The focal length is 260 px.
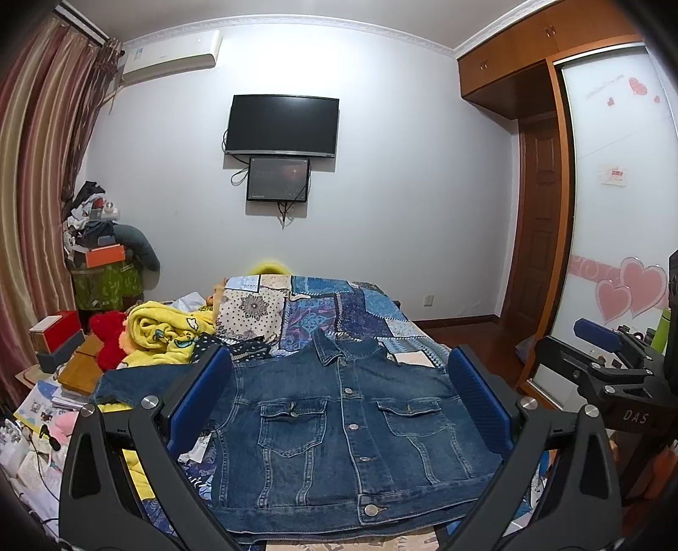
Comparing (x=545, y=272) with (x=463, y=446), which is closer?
(x=463, y=446)

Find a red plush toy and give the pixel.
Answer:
(108, 335)

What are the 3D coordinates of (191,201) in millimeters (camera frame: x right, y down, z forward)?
(-982, -494, 1498)

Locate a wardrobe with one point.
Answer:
[615, 212]

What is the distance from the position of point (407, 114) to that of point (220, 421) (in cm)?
201.7

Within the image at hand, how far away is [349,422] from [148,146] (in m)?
2.02

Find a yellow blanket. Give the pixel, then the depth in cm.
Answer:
(165,331), 55.8 cm

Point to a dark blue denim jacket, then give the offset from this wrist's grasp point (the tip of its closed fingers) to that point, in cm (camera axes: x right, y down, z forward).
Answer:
(339, 428), offset (0.4, 21.1, 23.1)

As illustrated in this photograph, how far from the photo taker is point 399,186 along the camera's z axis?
1.72 m

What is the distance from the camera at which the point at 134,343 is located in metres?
0.52

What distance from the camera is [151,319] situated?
1.809ft

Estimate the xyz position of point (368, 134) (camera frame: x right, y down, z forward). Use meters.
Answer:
(0.217, -0.963, 1.592)

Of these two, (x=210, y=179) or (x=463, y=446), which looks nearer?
(x=463, y=446)

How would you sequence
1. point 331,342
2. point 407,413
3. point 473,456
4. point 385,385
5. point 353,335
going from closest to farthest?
point 473,456
point 407,413
point 385,385
point 331,342
point 353,335

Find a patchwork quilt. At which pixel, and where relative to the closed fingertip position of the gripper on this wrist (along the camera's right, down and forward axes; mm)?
(322, 310), offset (-49, 85, 740)

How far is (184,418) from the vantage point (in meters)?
0.07

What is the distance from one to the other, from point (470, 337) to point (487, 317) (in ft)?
1.51

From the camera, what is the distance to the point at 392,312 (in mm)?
1045

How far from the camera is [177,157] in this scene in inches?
54.95

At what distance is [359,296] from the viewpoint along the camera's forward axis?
3.281 feet

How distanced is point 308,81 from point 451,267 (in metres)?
1.79

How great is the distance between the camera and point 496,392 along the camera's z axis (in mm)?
71
